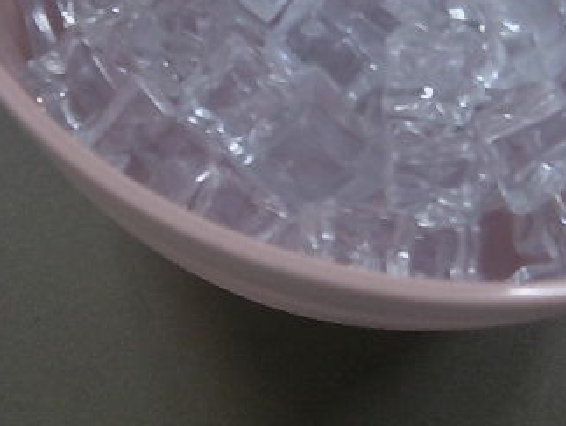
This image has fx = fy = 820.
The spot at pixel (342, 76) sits 186 millimetres from the camera.
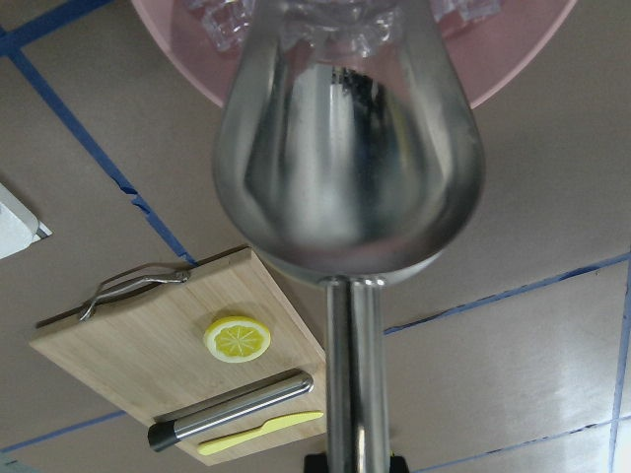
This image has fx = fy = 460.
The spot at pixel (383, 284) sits 110 millimetres from the camera.
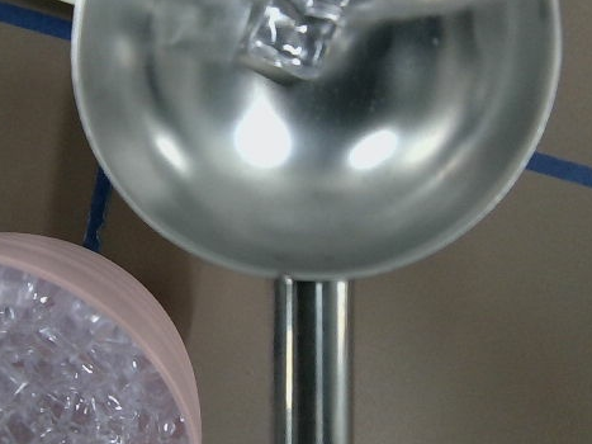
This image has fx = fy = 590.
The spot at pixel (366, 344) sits 342 millimetres from the camera.
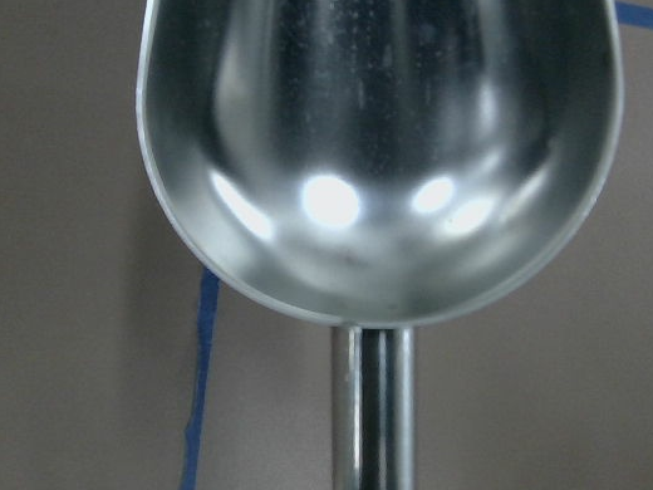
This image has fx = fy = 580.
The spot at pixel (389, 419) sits 114 millimetres from the camera.
